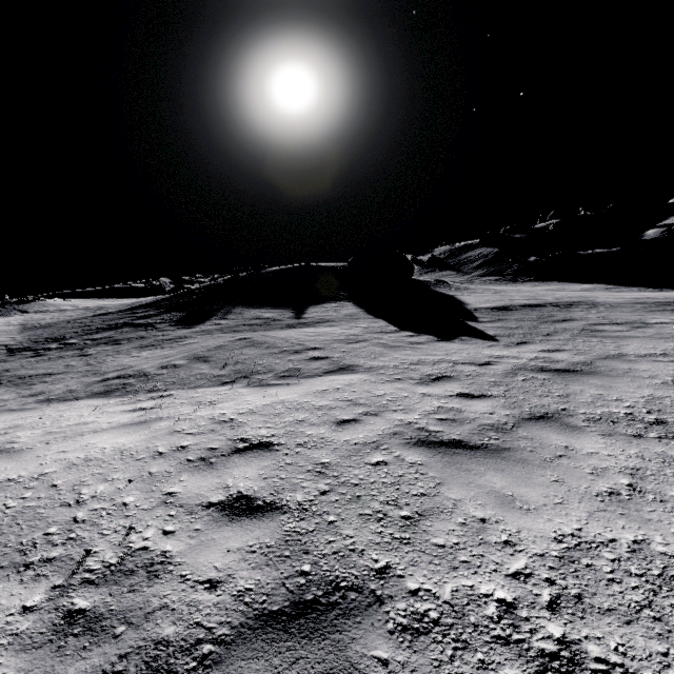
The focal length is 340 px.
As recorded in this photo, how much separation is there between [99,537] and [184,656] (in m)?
1.35

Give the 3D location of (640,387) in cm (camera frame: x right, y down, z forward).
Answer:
(514, 85, 570)

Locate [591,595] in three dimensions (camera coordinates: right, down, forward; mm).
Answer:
(1610, 1636, 2133)

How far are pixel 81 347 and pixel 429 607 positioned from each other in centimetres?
1845

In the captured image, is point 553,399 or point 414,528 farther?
point 553,399

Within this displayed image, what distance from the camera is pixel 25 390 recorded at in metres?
9.71

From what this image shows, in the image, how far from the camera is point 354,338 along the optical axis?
11.2 meters

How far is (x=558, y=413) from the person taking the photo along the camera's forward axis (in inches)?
195

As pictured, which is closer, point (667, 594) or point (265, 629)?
point (265, 629)

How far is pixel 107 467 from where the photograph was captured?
3645mm

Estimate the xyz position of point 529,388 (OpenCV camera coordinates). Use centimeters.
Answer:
(340, 90, 596)

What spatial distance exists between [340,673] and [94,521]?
234cm

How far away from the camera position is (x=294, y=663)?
180 cm

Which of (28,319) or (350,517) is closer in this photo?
(350,517)

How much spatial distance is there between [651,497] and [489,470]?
1333 mm

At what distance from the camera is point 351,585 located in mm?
2254

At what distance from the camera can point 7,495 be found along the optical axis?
3.18 metres

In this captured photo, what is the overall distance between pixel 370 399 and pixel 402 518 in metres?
2.80

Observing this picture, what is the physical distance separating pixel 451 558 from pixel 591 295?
2382 cm

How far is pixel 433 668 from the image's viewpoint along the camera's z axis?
1.77m

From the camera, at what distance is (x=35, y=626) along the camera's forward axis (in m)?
2.00

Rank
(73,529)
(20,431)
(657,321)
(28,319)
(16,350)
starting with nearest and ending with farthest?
(73,529), (20,431), (657,321), (16,350), (28,319)

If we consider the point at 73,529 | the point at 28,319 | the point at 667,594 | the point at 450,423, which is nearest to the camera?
the point at 667,594
